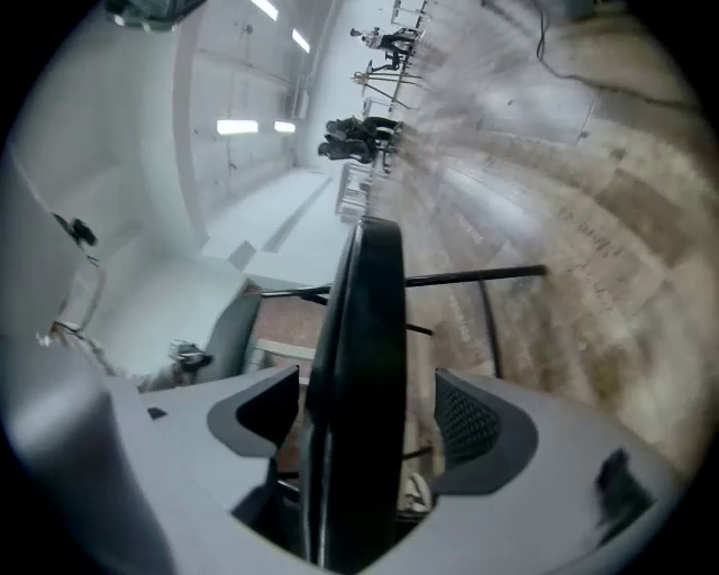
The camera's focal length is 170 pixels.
(1) Estimate depth: the surface at (481,356). In metres, please. Round it.
Solution: 0.4 m.
(2) closer to camera: the surface at (293,282) or the surface at (294,155)?
Solution: The surface at (293,282).
(3) Is it more than 3 m from the camera to the surface at (331,202)? Answer yes or no.
Solution: Yes.
(4) Guess how far the surface at (276,191) is from the lens. In metres, please. Round it.
Solution: 3.7 m.
(5) Which is more close to camera, the surface at (234,279) or the surface at (363,156)?
Solution: The surface at (234,279).
